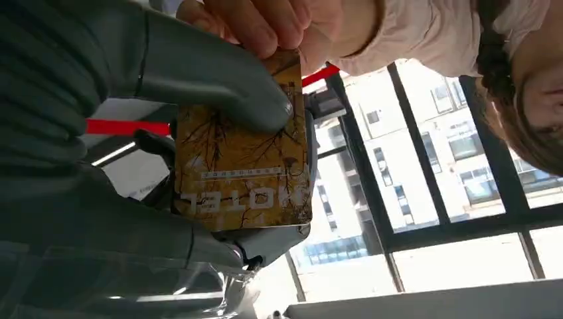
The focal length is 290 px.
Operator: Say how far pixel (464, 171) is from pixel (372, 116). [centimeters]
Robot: 109.9 cm or so.
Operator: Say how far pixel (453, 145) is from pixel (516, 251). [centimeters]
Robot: 117.1 cm or so.
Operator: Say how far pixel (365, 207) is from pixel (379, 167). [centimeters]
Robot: 49.3 cm or so.
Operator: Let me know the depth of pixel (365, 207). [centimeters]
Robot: I'd say 339.0 cm.
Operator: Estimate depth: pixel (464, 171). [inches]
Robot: The depth is 115.6 in.
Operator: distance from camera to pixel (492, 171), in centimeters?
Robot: About 276.1 cm.
